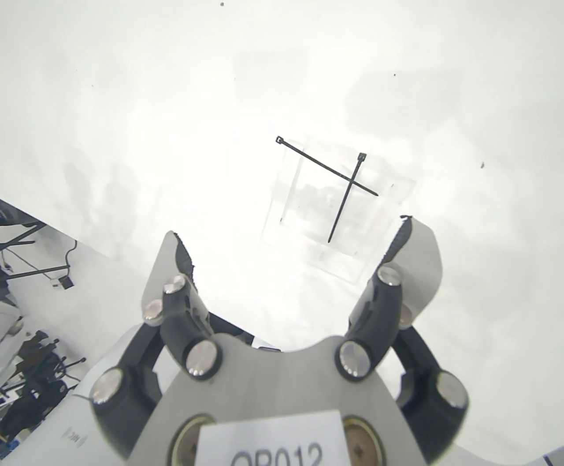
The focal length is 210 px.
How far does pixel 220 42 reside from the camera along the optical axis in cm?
17.3

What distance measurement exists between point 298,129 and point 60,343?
15.527ft

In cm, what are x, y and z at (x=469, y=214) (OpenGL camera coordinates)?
(14.5, 0.7, -15.7)

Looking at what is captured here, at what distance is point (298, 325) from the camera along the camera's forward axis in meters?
0.254

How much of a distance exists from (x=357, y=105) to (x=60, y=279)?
3.378 metres

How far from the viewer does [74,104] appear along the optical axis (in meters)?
0.258

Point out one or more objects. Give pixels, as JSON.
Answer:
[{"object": "clear sheet", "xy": [387, 194]}]

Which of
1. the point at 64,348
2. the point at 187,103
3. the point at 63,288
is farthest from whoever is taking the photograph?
the point at 64,348

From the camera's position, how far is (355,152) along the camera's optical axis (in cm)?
16.8

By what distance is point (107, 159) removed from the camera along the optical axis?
0.896 ft

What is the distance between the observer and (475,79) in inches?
5.11

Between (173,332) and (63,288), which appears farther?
(63,288)

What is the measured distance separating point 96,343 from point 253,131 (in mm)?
3647

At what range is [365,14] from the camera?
0.136 meters

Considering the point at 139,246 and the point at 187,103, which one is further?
the point at 139,246

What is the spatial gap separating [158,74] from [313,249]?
24.5cm

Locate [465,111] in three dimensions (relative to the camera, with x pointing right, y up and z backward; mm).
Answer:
(125, 78, -138)

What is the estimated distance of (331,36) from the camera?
147 mm
